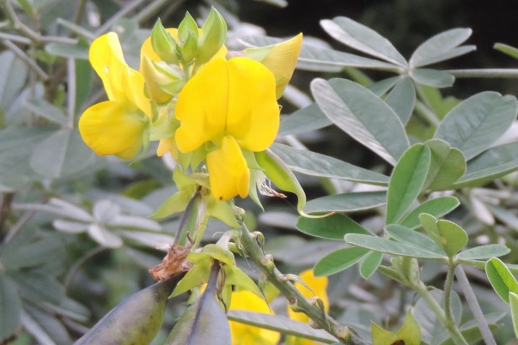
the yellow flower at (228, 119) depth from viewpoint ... 30 centimeters.
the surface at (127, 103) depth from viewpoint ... 31 centimeters.
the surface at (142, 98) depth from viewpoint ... 31 centimeters.
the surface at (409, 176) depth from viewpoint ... 35 centimeters.
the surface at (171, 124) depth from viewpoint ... 31 centimeters.
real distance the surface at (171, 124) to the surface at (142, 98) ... 1 centimeter.
